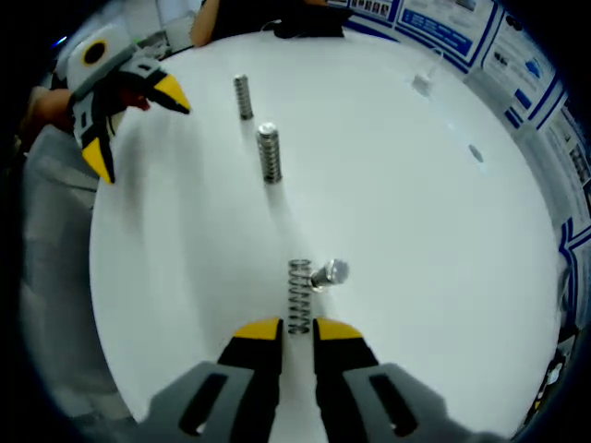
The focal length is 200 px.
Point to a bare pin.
(328, 273)

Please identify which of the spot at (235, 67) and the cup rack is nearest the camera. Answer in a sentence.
I can't see the cup rack here.

